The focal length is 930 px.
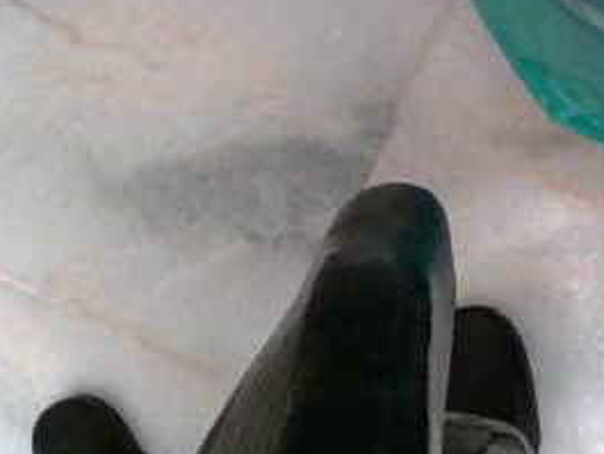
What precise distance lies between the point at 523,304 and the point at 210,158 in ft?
0.802

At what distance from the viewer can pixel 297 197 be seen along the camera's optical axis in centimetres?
65.7

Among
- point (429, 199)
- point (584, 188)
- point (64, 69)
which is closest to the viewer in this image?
point (429, 199)

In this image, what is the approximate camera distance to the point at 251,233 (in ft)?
2.178

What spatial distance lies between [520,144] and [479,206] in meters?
0.051

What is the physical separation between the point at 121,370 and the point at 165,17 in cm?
25.6

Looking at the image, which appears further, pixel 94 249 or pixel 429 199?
pixel 94 249

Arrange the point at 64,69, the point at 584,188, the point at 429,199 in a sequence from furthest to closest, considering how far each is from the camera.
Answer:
the point at 64,69 → the point at 584,188 → the point at 429,199

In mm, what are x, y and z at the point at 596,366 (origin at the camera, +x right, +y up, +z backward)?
(198, -94, -603)

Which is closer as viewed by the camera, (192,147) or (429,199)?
(429,199)

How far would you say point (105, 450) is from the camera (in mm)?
659

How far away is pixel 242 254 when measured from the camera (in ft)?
2.180

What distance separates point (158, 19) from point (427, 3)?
0.653 ft

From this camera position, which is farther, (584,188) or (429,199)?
(584,188)

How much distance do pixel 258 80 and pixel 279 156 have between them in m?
0.057

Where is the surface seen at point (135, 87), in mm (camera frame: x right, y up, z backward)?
(-119, 102, -690)

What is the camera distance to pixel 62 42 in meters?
0.705

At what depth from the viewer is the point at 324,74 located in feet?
2.152

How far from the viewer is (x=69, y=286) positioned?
695 millimetres

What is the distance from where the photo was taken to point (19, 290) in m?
0.704

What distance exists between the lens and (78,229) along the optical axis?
695 millimetres

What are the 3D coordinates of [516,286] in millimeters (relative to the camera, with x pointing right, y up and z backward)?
(147, -41, -618)

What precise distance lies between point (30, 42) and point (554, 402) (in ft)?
1.516
